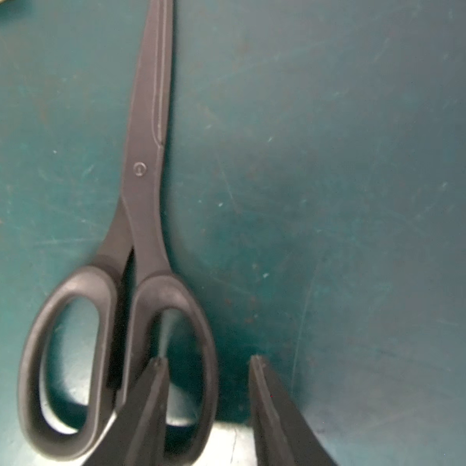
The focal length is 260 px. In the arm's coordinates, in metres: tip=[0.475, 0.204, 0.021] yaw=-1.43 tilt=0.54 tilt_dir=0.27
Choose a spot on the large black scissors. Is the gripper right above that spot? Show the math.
Large black scissors: at (94, 282)
Going straight down, the gripper lands at: (197, 377)
Gap right in the image ≈ -0.035 m
Gap up in the image ≈ 0.033 m
Image right, in the arm's axes = (cos(yaw), sin(yaw)) = (cos(-1.43), sin(-1.43)) = (0.140, -0.990)
Image up, in the arm's axes = (-sin(yaw), cos(yaw)) = (0.990, 0.140)
Move = gap right × image right + gap up × image up = -0.035 × (0.140, -0.990) + 0.033 × (0.990, 0.140) = (0.028, 0.039) m
Target = tip + move = (0.475, 0.204) + (0.028, 0.039) = (0.503, 0.243) m
Distance to move = √(0.028² + 0.039²) = 0.048 m
Lined up (within 0.02 m)? 0.048 ≥ 0.02, so no
